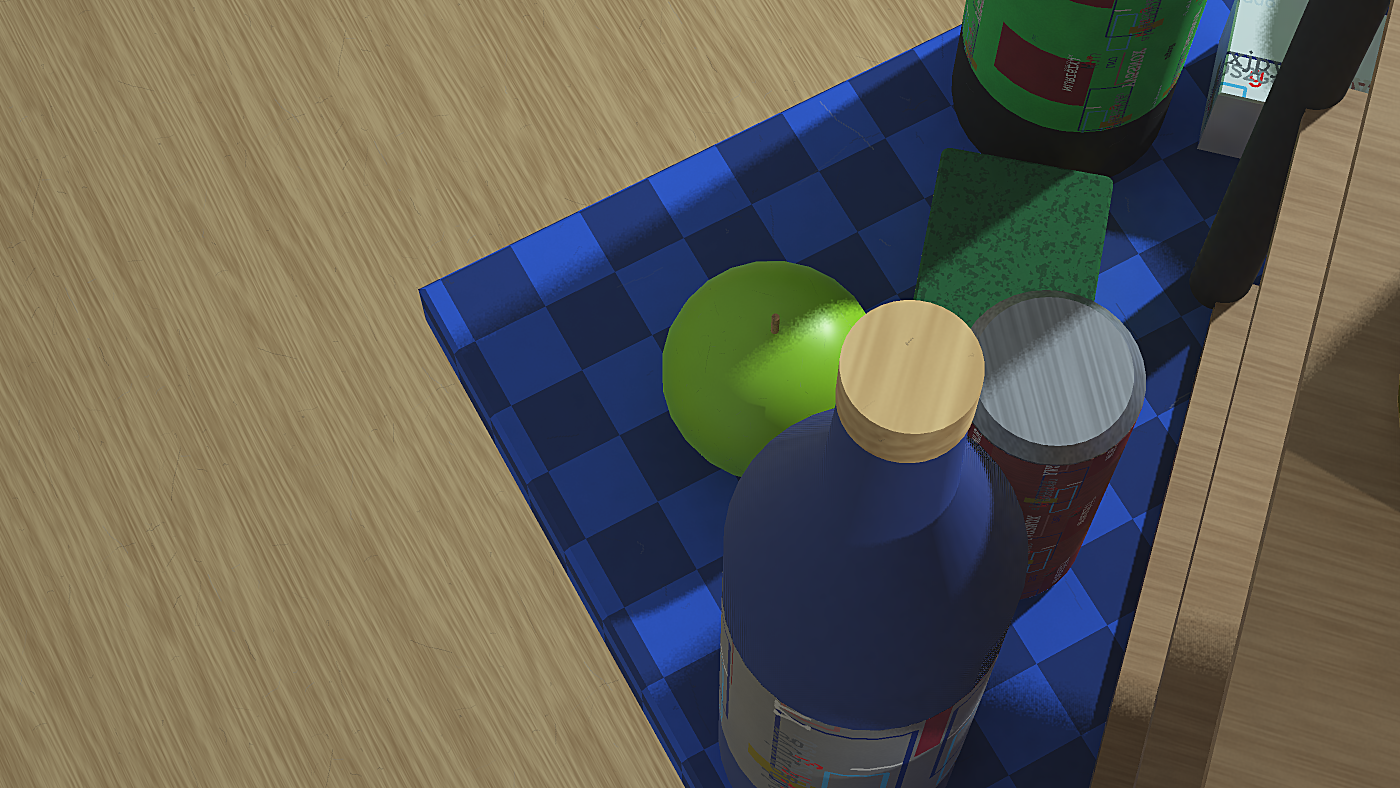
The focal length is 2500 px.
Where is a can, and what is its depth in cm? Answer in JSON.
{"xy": [1056, 415], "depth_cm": 69.0}
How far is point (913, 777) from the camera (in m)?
0.704
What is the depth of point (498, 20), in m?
1.847
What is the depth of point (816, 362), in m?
0.773
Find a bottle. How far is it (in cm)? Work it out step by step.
Location: (869, 571)
Endpoints: (724, 541), (1027, 549)
Size in the image = sqrt((1027 - 724)**2 + (549 - 541)**2) = 303 px
Physical size ~ 7.4 cm
Depth = focal length * physical size / size in the image = 2500 * 7.4 / 303 = 61.1 cm
